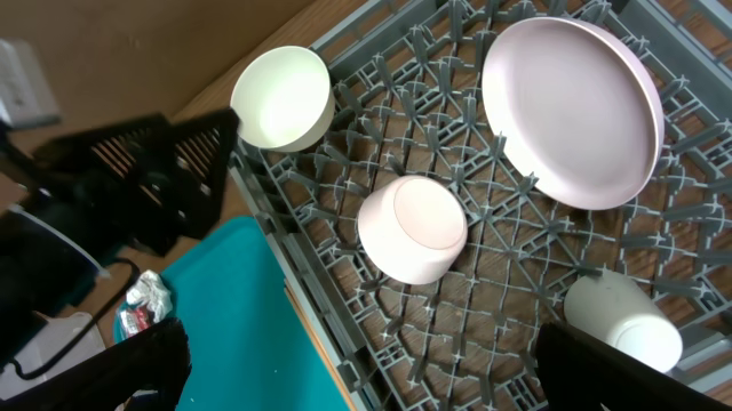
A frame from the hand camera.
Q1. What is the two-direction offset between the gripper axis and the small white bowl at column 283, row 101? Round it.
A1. 9cm left; 0cm up

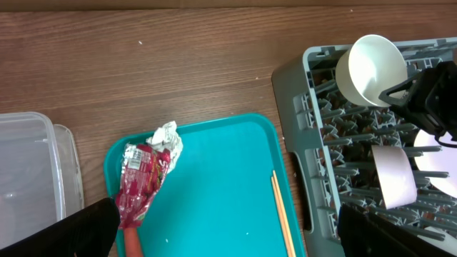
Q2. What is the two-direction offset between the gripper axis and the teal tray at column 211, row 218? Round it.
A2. 3cm left; 25cm down

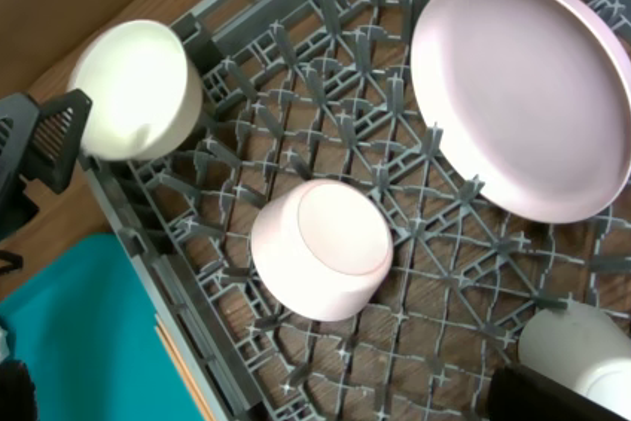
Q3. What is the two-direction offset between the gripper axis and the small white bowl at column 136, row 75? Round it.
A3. 11cm left; 1cm up

